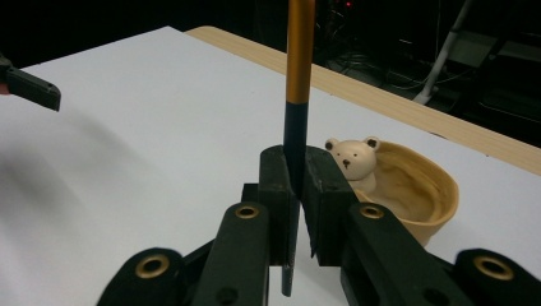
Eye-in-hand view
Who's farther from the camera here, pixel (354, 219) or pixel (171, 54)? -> Pixel (171, 54)
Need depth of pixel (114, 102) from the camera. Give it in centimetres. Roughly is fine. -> Around 38 cm
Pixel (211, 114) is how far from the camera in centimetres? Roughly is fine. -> Around 36 cm
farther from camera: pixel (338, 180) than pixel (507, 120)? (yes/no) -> No
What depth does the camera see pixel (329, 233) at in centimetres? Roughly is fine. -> Around 8 cm
